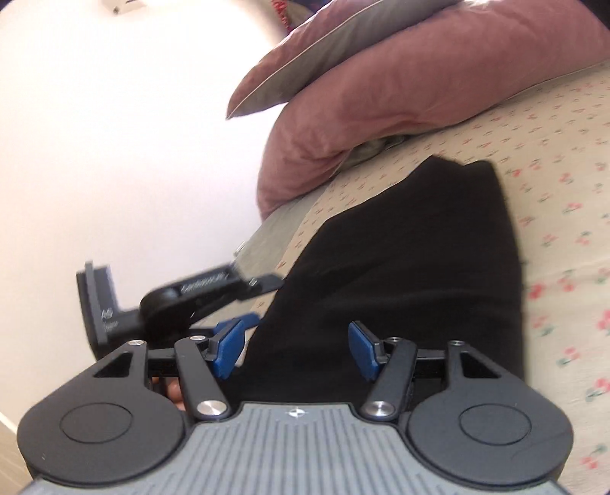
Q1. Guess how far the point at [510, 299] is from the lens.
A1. approx. 14.6 centimeters

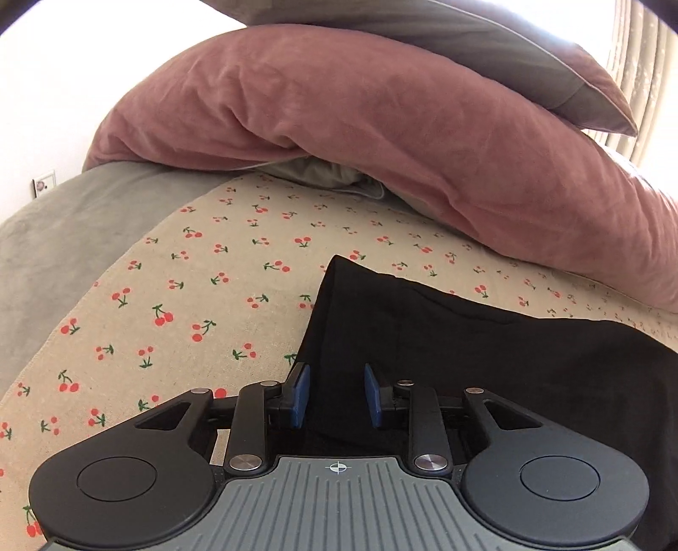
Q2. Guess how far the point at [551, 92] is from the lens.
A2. approx. 28.0 centimeters

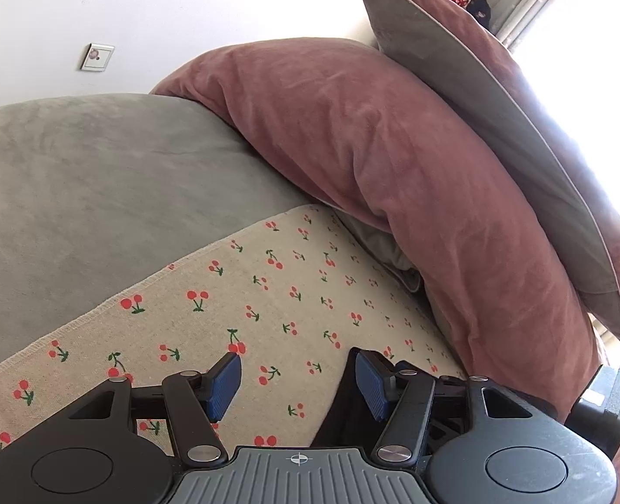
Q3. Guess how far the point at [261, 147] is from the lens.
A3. approx. 36.3 centimeters

